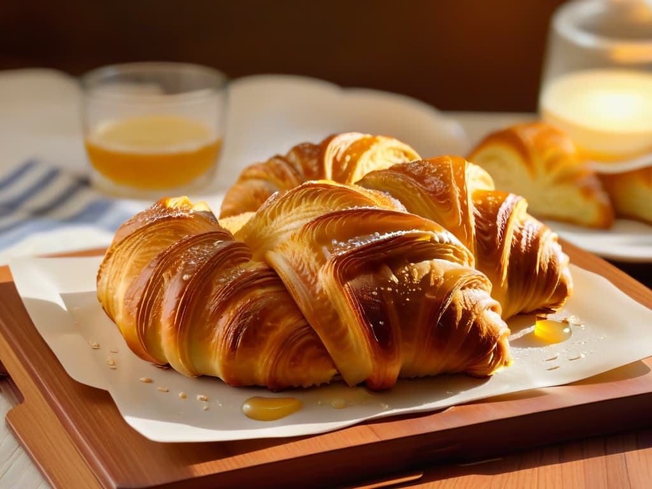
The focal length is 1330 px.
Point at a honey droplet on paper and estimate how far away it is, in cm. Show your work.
Position in the image: (270, 407)
Edges: (242, 409), (301, 405)
Span in the image = sqrt((301 - 242)**2 + (409 - 405)**2) = 59 px
Actual span ~ 2.0 cm
Depth = focal length * actual span / span in the image = 1330 * 2.0 / 59 = 45.1 cm
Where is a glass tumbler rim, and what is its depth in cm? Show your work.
Position in the image: (152, 70)
Edges: (79, 79), (227, 81)
Span in the image = sqrt((227 - 79)**2 + (81 - 79)**2) = 148 px
Actual span ~ 8.6 cm
Depth = focal length * actual span / span in the image = 1330 * 8.6 / 148 = 77.3 cm
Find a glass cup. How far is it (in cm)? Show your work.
Position in the image: (153, 128)
Edges: (86, 150), (225, 103)
Span in the image = sqrt((225 - 86)**2 + (150 - 103)**2) = 147 px
Actual span ~ 8.1 cm
Depth = focal length * actual span / span in the image = 1330 * 8.1 / 147 = 73.3 cm
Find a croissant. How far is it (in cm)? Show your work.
Position in the image: (302, 293)
Edges: (97, 279), (498, 305)
Span in the image = sqrt((498 - 97)**2 + (305 - 279)**2) = 402 px
Actual span ~ 14.3 cm
Depth = focal length * actual span / span in the image = 1330 * 14.3 / 402 = 47.3 cm
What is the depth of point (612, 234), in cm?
64.7
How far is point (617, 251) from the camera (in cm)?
61.4
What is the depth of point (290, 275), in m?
0.475
